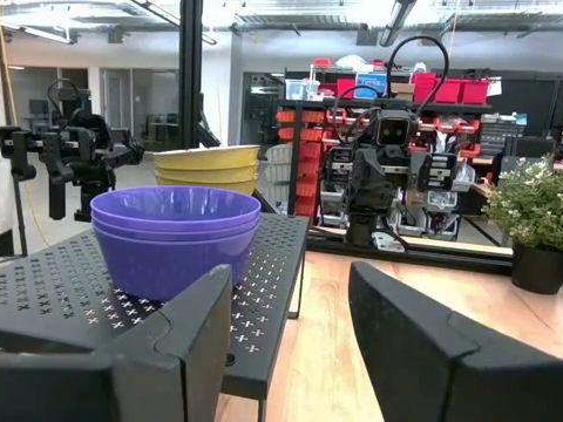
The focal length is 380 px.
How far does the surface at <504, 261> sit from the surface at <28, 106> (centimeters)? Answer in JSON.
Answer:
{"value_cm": 573}
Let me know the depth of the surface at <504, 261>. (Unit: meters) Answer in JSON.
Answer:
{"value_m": 0.73}
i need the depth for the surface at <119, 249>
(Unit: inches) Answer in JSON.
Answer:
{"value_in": 9}
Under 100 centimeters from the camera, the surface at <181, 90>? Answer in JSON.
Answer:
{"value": true}
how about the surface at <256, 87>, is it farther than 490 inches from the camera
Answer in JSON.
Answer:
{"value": false}
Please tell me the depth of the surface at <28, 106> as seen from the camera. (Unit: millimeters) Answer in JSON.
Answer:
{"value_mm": 4741}
